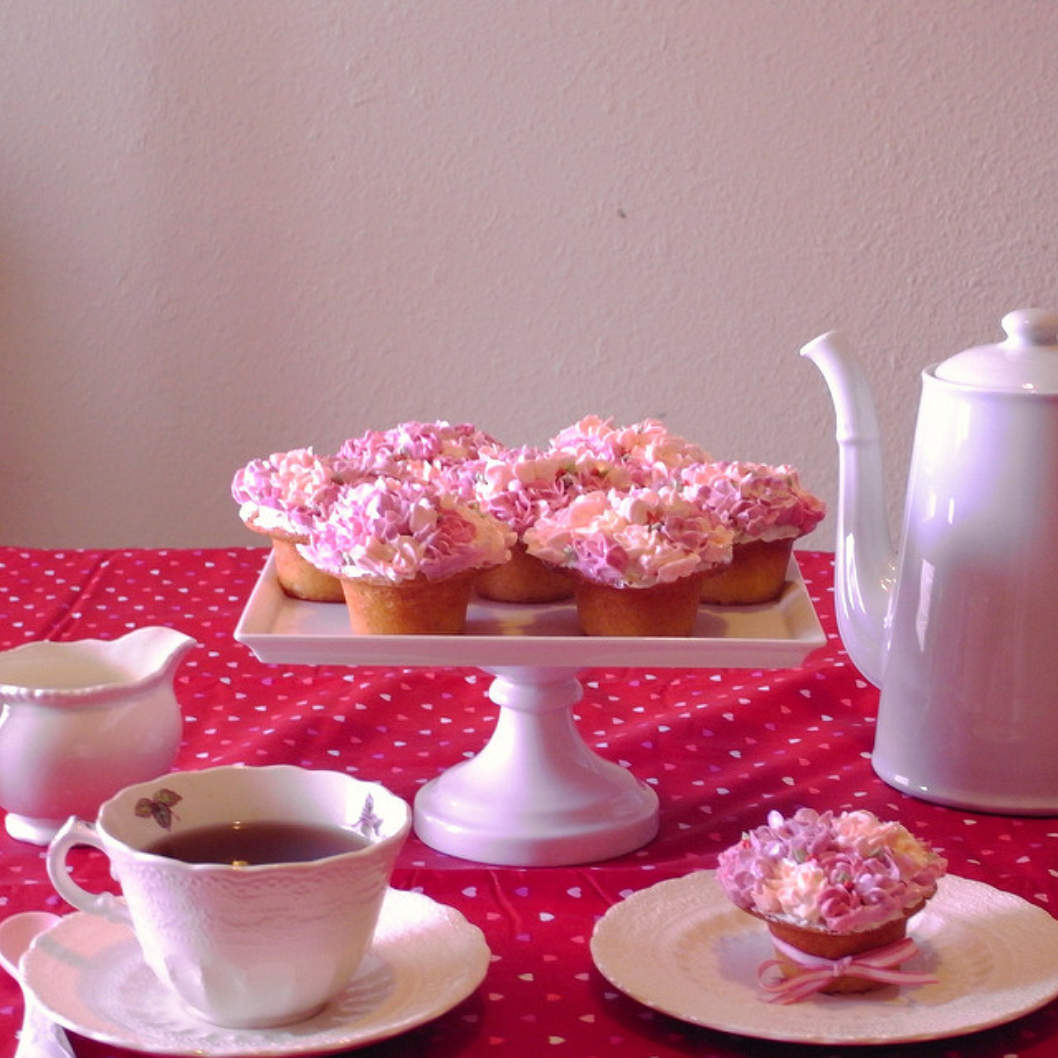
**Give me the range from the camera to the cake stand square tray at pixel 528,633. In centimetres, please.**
98.0

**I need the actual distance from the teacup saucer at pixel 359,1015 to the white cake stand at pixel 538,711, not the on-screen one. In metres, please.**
0.244

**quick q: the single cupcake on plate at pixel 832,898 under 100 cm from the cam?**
Yes.

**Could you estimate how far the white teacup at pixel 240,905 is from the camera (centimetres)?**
73.9

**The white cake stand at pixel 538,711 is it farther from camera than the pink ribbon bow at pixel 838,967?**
Yes.

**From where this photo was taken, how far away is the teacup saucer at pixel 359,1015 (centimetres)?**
76.1

